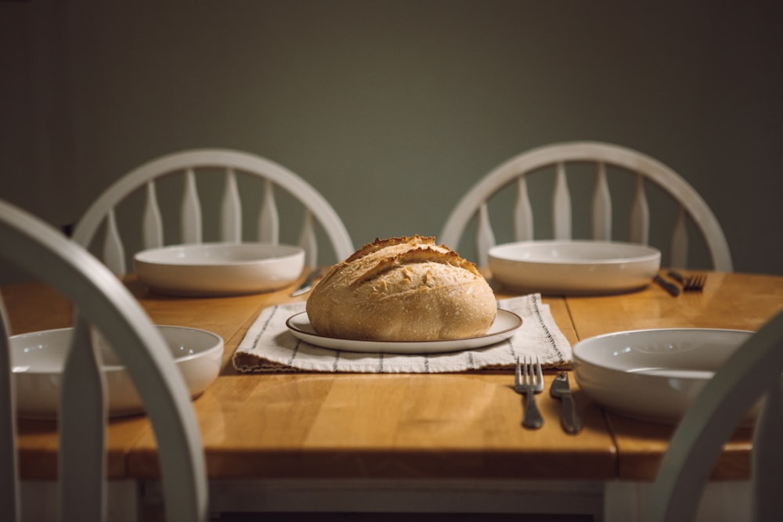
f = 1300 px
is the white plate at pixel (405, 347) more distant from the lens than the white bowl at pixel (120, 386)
Yes
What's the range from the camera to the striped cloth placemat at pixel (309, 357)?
152.2 cm
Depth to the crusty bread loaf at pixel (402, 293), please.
152.5 cm
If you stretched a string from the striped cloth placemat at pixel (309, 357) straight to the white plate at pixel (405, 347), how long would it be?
11.3 cm
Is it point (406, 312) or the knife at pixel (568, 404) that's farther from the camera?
Point (406, 312)
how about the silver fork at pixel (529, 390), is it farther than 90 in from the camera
No
